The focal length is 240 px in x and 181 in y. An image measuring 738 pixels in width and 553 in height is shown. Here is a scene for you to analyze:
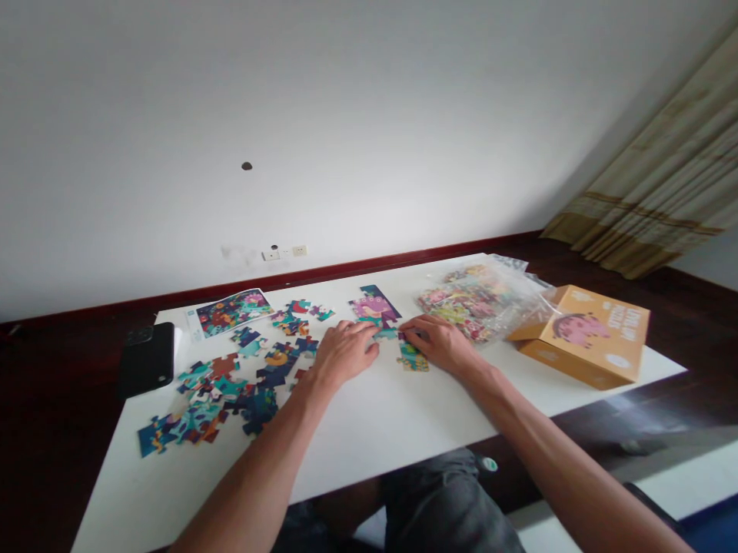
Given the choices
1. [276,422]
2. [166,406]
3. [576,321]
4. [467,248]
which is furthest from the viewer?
[467,248]

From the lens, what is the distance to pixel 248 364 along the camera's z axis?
403mm

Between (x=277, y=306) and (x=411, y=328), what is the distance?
299 mm

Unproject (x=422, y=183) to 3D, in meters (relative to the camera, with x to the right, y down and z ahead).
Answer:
(0.289, -0.692, 1.413)

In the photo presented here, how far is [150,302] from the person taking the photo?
129.2 centimetres

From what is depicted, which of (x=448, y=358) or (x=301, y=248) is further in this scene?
(x=301, y=248)

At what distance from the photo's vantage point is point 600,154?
5.243 feet

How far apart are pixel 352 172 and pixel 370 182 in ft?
0.42

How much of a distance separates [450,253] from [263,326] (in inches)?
75.72

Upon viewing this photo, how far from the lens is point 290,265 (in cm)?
148.7

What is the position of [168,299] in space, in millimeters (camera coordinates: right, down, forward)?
(-1295, 201, 1335)

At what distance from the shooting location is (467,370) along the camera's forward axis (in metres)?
0.40

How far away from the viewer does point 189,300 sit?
4.564 ft

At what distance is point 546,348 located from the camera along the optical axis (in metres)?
0.45

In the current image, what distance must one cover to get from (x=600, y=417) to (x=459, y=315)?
0.99m

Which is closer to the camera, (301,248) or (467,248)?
(301,248)

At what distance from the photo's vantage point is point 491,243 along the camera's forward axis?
233.1 cm

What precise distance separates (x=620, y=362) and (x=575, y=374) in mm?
61

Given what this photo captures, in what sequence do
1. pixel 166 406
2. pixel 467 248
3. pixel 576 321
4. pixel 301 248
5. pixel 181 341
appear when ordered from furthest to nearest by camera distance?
pixel 467 248
pixel 301 248
pixel 576 321
pixel 181 341
pixel 166 406

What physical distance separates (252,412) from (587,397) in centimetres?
51.3

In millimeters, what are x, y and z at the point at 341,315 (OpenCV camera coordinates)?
(-65, 113, 523)

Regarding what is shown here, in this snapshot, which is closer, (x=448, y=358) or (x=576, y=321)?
(x=448, y=358)

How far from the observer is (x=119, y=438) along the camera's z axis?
294 millimetres
